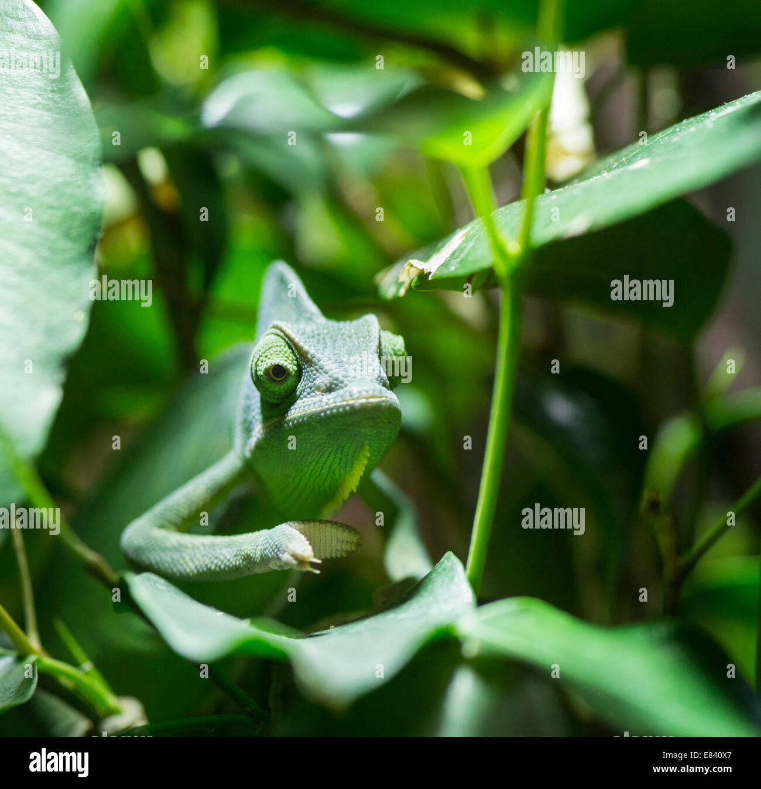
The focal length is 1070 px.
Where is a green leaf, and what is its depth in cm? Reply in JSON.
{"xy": [319, 652], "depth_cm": 18.0}
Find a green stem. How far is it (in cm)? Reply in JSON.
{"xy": [496, 429], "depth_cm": 21.8}
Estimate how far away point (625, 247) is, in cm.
27.9
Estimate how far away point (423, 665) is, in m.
0.220
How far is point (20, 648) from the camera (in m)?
0.224
